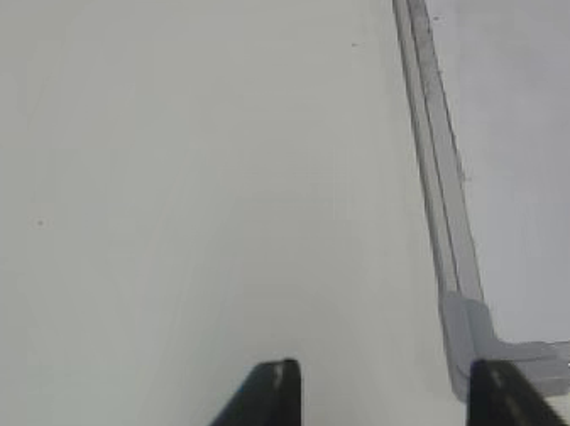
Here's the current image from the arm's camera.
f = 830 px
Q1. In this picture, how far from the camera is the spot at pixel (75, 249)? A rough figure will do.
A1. about 45 centimetres

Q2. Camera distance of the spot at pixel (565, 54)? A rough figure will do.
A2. about 47 centimetres

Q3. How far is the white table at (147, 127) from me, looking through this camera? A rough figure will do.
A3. about 49 centimetres

